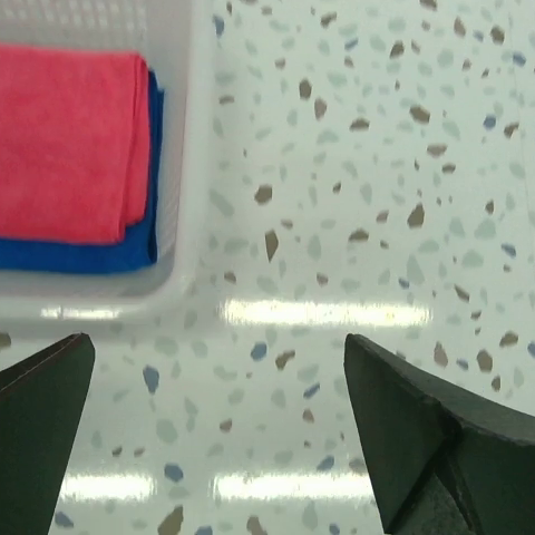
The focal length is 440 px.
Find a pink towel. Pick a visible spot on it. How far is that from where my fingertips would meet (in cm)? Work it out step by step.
Where the fingertips would meet: at (216, 343), depth ~ 14.8 cm
Pink towel: at (6, 142), depth ~ 33.0 cm
Forward = object depth - fingertip depth = 33.0 - 14.8 = 18.2 cm
Right of the fingertips ~ -17.1 cm
Down from the fingertips ~ -12.3 cm
Total distance = sqrt(forward**2 + right**2 + down**2) = sqrt(18.2**2 + (-17.1)**2 + (-12.3)**2) = 27.8 cm
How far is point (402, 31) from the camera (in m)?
0.428
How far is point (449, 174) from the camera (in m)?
0.403
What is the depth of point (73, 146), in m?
0.333
